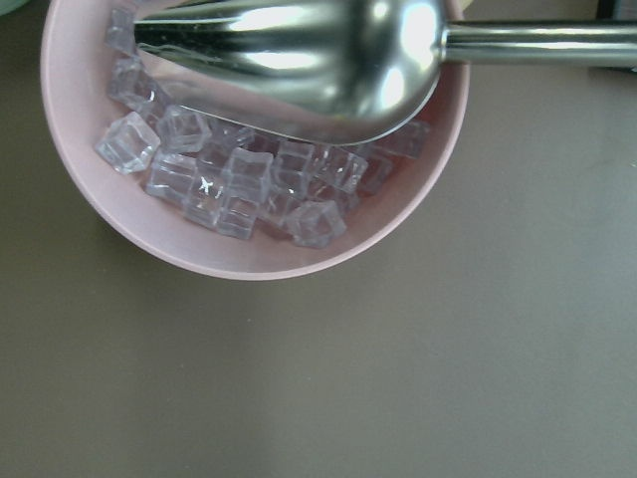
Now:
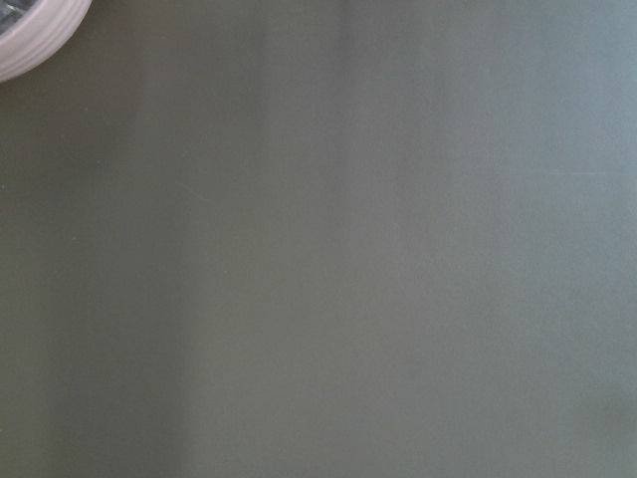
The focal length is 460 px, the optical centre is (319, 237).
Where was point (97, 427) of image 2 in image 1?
out of view
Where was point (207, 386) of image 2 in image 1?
out of view
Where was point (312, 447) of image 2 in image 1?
out of view
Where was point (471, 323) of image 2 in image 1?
out of view
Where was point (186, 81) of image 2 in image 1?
[470, 248]
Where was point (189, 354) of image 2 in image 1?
out of view
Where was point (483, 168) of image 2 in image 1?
out of view
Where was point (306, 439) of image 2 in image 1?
out of view
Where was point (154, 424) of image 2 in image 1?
out of view
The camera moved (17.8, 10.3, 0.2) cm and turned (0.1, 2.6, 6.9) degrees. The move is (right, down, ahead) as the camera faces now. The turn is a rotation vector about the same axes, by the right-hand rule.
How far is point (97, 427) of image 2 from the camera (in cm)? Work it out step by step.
Match in image 1: out of view, so can't triangulate
Depth ≈ 31.2 cm
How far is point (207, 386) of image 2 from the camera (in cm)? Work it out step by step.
Match in image 1: out of view, so can't triangulate
Depth ≈ 31.7 cm
